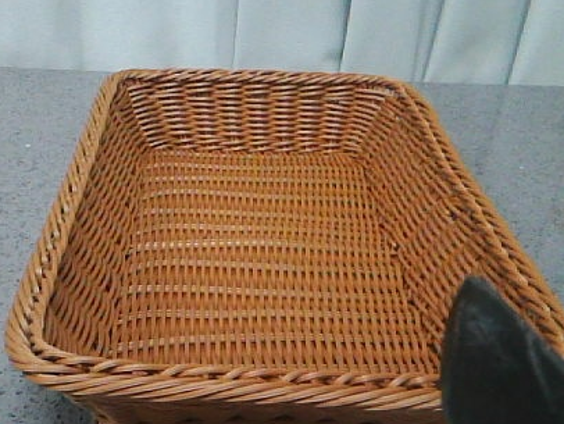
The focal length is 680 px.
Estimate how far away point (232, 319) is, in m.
0.37
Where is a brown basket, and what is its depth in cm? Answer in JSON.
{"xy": [261, 246], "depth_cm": 43.6}
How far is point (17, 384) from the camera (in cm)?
33.8
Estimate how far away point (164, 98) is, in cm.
53.5
